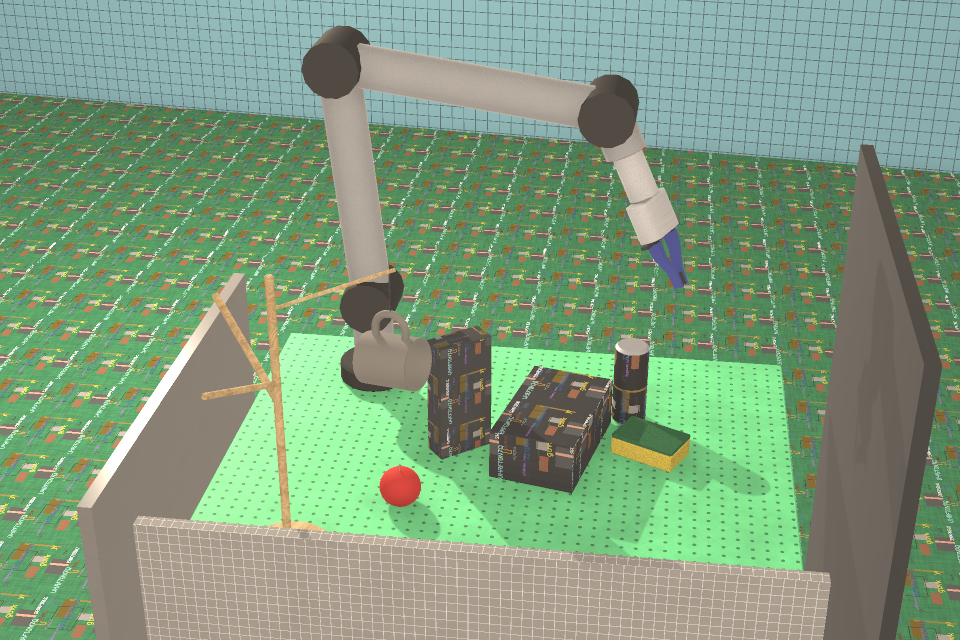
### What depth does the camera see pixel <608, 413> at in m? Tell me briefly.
Along the camera's viewing axis, pixel <608, 413> is 2.25 m out.

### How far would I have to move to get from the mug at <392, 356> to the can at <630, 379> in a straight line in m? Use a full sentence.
The actual distance between the mug at <392, 356> and the can at <630, 379> is close to 0.55 m.

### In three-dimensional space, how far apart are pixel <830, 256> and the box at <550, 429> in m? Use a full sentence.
Measured in 3D, the distance from pixel <830, 256> to the box at <550, 429> is 2.45 m.

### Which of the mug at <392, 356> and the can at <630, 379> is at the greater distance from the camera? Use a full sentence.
In terms of distance to the camera, between the mug at <392, 356> and the can at <630, 379> the larger belongs to the can.

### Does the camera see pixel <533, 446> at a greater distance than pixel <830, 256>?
no

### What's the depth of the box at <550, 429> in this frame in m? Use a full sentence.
From the lens, the box at <550, 429> is about 2.10 m away.

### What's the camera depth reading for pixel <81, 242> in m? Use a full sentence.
Relative to the camera, pixel <81, 242> sits at a depth of 4.41 m.

